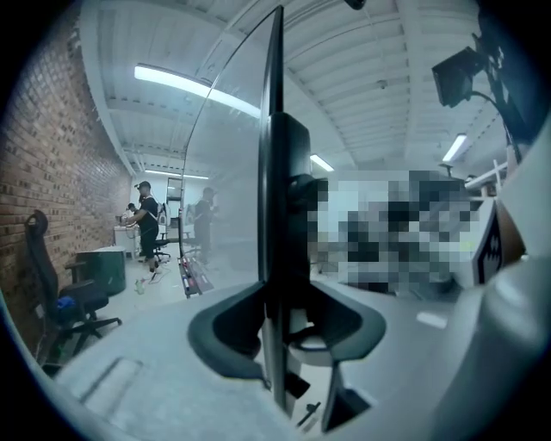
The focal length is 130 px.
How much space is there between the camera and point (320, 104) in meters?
1.459

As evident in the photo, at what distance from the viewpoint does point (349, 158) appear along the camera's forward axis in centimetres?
296.4

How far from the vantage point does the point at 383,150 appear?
230.6 cm

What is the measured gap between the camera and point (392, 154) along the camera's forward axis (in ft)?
7.778

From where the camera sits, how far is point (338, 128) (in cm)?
195.2

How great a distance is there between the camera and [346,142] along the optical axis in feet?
7.670
